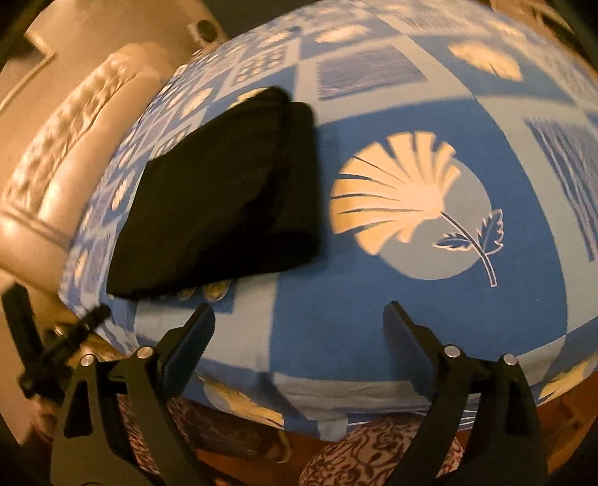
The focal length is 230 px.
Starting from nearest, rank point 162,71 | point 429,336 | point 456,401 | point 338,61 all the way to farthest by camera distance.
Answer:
point 456,401, point 429,336, point 338,61, point 162,71

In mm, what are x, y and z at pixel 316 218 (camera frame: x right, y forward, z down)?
(12, 160, -16)

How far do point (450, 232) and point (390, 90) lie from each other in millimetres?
195

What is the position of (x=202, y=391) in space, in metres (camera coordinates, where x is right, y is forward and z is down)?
(-0.139, 0.259, 0.214)

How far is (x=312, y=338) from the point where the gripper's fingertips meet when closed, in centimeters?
4.0

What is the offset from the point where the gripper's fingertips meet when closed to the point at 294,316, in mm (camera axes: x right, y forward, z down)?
(-5, 35, 19)

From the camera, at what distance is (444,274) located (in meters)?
0.13

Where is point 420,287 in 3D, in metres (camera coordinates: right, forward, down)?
(0.080, 0.136, 0.030)

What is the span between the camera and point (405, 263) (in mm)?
147

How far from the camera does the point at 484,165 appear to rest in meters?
0.14

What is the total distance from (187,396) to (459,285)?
0.39 m

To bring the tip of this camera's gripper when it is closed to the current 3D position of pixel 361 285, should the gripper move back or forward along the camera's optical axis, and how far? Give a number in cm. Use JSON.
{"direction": "forward", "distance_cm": 2.5}

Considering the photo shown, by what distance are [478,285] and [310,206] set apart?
13.1 cm

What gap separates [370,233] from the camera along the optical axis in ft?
0.55

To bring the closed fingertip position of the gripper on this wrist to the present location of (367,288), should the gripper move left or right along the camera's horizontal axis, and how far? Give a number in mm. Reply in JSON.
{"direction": "right", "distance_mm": 45}

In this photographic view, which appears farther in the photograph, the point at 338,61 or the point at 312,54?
the point at 312,54

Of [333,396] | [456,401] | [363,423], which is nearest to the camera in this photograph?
[456,401]

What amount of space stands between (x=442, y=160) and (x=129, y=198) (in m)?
0.62

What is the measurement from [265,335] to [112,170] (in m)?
1.10

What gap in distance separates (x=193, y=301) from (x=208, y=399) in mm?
182

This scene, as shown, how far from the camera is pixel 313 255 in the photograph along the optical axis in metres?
0.17

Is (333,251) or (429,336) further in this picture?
(333,251)

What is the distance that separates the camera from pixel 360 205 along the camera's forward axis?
18.0 centimetres

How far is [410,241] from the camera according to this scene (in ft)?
0.49

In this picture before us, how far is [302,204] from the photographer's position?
0.16 m

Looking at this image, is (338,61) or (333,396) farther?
(338,61)

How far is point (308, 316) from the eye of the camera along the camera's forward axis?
16.0cm
